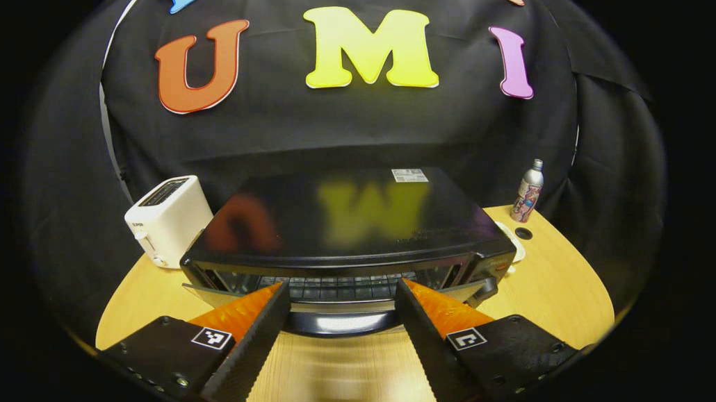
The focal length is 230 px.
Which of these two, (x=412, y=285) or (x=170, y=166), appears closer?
(x=412, y=285)

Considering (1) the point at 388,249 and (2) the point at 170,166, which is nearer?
(1) the point at 388,249

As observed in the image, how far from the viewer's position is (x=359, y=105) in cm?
50.9

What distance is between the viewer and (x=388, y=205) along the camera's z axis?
0.781 feet

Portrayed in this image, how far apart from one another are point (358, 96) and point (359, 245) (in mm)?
462

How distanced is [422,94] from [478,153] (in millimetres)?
286

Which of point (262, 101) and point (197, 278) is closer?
point (197, 278)

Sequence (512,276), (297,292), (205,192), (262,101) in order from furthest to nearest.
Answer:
(205,192)
(262,101)
(512,276)
(297,292)

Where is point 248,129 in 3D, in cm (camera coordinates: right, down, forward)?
(-27.8, -20.6, 48.9)

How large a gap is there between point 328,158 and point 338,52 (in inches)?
12.73

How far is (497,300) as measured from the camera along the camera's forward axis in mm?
301

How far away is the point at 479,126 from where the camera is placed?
0.577 meters

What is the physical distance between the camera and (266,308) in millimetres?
103

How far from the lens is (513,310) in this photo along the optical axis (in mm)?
270

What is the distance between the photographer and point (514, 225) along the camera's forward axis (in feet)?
1.522

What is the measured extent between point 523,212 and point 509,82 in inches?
19.05

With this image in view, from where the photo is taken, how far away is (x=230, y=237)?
0.185m

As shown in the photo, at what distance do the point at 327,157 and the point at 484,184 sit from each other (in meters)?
0.547

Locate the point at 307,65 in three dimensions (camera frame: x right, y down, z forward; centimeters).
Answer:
(-12.0, -37.9, 44.2)

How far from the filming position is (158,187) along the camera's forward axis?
0.358m

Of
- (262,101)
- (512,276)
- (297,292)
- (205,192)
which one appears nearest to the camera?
(297,292)

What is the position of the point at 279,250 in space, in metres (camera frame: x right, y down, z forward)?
(-0.065, 0.048, 0.173)

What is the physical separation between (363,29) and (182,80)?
1.693 feet
